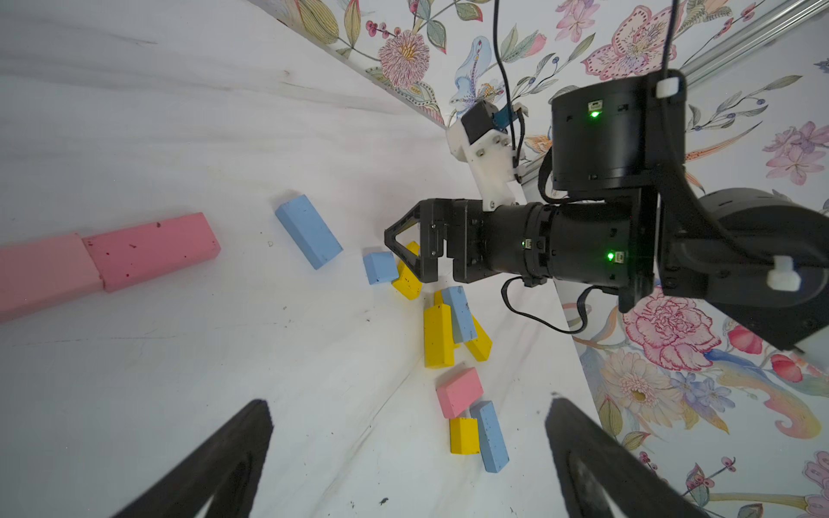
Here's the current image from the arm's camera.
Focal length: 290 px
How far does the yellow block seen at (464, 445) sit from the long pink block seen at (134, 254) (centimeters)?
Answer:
30.5
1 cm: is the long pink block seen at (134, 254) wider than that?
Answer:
Yes
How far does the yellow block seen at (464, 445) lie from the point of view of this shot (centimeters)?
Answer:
28.9
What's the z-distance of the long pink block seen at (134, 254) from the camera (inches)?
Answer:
6.7
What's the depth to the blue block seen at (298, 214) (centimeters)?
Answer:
25.5
